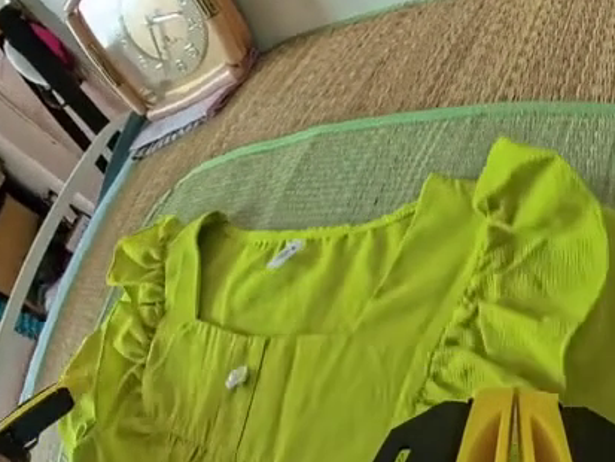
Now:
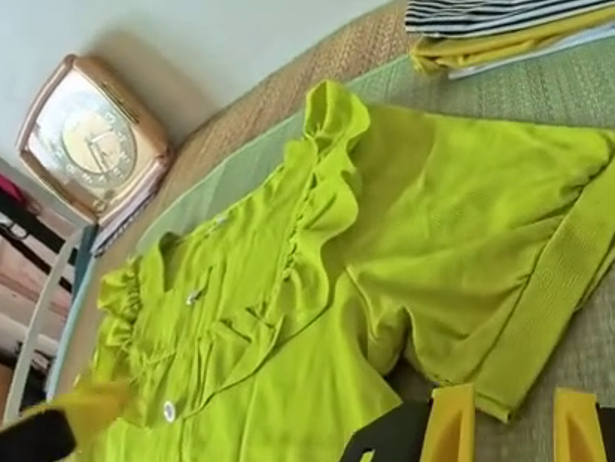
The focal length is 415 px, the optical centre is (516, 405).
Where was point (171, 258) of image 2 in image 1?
[211, 262]
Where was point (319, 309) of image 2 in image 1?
out of view
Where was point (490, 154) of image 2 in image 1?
out of view
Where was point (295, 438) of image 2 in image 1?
out of view
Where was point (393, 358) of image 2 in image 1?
out of view
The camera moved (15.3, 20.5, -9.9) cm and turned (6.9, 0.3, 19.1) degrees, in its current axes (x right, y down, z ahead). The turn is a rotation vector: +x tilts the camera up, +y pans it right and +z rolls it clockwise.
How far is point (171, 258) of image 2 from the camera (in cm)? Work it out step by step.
In image 1: (211, 262)
Lens distortion: too large to triangulate
Estimated depth ≈ 42.9 cm
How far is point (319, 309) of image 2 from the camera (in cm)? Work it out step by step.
In image 1: out of view, so can't triangulate
Estimated depth ≈ 28.1 cm
